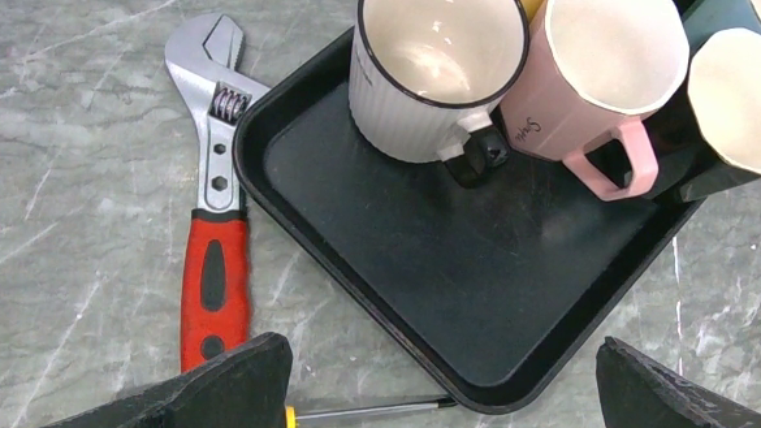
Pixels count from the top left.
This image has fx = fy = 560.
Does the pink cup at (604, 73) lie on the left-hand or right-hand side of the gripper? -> right
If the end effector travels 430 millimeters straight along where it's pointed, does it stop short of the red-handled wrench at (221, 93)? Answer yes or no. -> No.
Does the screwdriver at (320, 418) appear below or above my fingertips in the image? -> Below.
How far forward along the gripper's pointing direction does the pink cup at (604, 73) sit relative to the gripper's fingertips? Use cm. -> 19.5
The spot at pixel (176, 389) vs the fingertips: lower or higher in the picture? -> Lower.
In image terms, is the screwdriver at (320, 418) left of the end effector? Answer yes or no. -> Yes.
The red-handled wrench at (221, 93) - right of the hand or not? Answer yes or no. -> No.
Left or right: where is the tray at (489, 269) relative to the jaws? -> right
